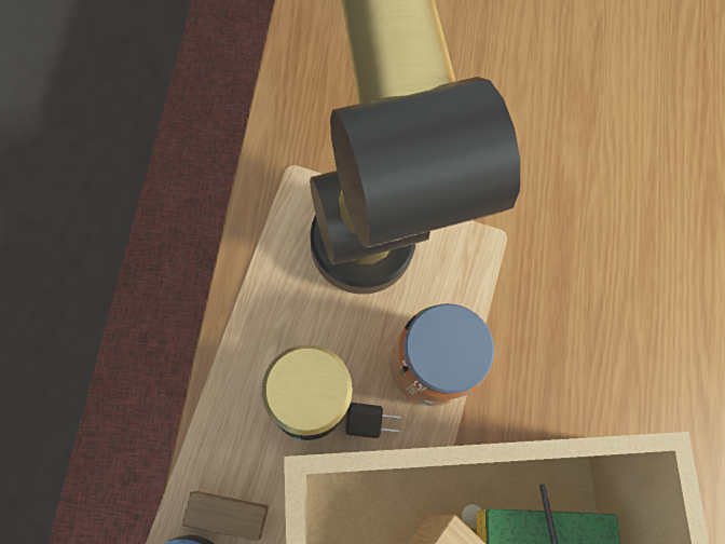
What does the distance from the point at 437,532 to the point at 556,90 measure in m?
0.52

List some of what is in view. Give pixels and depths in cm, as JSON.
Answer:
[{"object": "jar", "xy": [441, 354], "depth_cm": 57.9}, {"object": "coin", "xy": [470, 515], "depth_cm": 63.5}, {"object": "can", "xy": [306, 391], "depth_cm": 55.3}, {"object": "plug", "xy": [366, 420], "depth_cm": 63.7}]

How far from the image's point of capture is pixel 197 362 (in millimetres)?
665

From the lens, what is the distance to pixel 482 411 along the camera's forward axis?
66.9 cm

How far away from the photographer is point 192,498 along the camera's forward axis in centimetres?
59.6

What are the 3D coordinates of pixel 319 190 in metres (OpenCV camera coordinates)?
(-0.036, -0.068, 0.570)

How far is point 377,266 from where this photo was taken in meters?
0.67

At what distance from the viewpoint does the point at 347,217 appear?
1.764 feet

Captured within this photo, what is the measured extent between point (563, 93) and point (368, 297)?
13.09 inches

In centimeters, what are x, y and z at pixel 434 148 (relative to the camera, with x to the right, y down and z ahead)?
(3.8, -6.5, 35.6)

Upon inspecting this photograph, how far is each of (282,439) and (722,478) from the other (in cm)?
43.5

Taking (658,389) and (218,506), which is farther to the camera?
(658,389)

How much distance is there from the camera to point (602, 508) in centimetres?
63.1

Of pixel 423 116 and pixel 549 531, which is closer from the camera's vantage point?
pixel 423 116

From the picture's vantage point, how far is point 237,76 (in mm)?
1489

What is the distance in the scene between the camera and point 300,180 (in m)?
0.72

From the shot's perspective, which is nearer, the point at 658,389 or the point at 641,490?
the point at 641,490

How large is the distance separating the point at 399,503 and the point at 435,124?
40.4 cm
